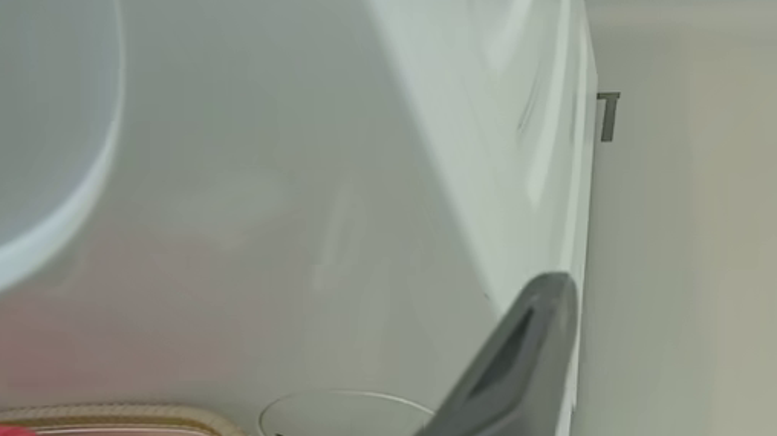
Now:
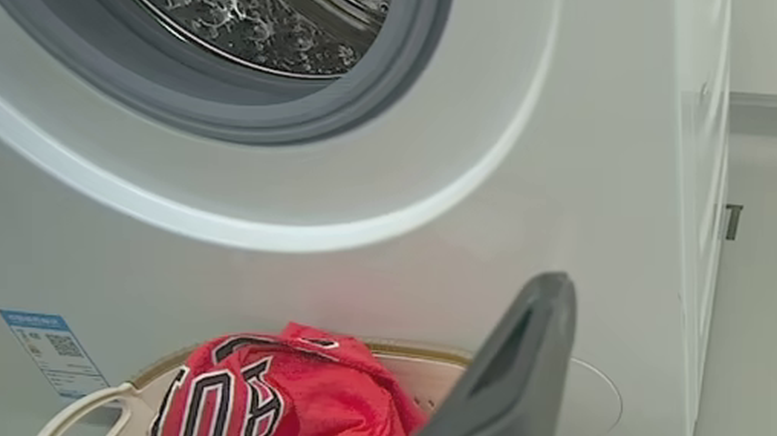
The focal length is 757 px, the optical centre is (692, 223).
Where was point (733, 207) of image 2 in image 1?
[607, 96]
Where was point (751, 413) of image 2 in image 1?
[646, 381]
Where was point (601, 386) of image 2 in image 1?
[418, 415]
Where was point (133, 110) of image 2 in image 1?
out of view
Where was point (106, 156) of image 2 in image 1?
out of view
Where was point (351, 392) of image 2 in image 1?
out of view
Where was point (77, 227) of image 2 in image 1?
out of view
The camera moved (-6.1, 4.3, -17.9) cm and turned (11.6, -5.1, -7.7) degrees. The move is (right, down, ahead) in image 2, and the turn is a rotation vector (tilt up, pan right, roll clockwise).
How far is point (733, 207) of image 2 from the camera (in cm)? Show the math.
Same point in image 1: (607, 96)
Lens distortion: small
Without the rotation = (607, 96) rotated by (-11.6, 5.1, 7.7) degrees = (683, 245)
Parallax in x = 683 - 733 = -50 px
Pixels from centre = 683 - 692 = -9 px
Depth = (focal length * move right - pixels from centre * move ahead) / parallax = (757 * (-6.1) - (-9) * (-17.9)) / (-50) = (-4617.7 - 161.1) / (-50) = -4778.8 / (-50) = 95.6 cm
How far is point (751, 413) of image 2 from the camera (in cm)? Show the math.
Same point in image 1: (646, 381)
Lens distortion: small
Without the rotation = (646, 381) rotated by (-11.6, 5.1, 7.7) degrees = (680, 546)
Parallax in y = 546 - 413 = 133 px
Pixels from centre = 546 - 223 = 323 px
Depth = (focal length * move down - pixels from centre * move ahead) / parallax = (757 * 4.3 - 323 * (-17.9)) / 133 = (3255.1 - (-5781.7)) / 133 = 9036.8 / 133 = 67.9 cm
